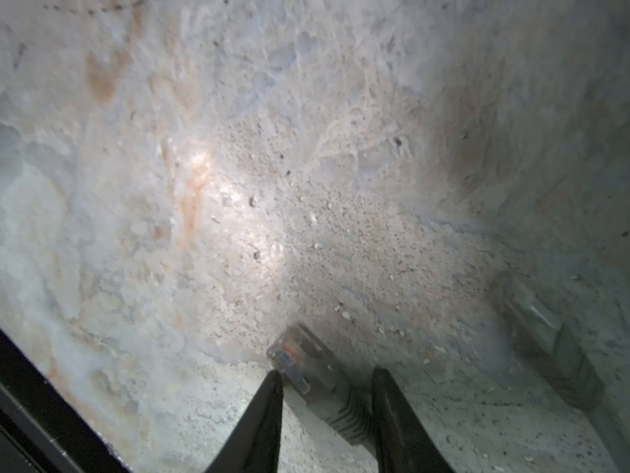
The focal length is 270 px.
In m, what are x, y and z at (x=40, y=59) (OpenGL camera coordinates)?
(-0.083, 0.051, -0.084)

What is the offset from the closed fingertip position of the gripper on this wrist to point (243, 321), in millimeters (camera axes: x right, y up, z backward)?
(-28, 21, -1)

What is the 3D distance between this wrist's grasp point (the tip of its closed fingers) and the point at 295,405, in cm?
1.6

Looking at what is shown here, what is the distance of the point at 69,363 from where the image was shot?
0.110 metres

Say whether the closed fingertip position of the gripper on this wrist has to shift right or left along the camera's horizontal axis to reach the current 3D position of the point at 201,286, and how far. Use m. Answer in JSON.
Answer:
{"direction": "left", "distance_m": 0.043}

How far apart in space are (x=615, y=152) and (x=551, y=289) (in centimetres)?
4.0

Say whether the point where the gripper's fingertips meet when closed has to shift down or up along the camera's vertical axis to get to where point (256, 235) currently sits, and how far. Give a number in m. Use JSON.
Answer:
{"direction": "up", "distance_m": 0.049}

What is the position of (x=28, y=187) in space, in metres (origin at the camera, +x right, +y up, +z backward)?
(-0.097, 0.016, -0.095)

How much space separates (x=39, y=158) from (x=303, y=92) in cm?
9.0

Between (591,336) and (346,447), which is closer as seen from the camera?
(591,336)

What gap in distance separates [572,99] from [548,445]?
11.0 cm

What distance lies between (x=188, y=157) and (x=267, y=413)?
7.4 cm

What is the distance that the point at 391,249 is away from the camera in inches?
3.31

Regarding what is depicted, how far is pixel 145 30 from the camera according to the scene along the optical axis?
78 millimetres

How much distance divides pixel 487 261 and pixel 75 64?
0.455 feet

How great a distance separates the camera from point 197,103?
8.1 cm

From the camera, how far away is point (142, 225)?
9.3 centimetres

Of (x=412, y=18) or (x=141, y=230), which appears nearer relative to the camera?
(x=412, y=18)

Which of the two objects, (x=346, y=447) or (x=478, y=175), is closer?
(x=478, y=175)

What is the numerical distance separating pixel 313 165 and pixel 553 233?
0.075 meters

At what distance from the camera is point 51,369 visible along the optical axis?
112mm

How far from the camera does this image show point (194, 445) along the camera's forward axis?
0.113 metres

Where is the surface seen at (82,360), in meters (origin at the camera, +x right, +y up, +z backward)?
(-0.091, -0.046, -0.109)

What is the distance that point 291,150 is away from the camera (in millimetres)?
81

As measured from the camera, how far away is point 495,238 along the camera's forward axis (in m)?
0.079
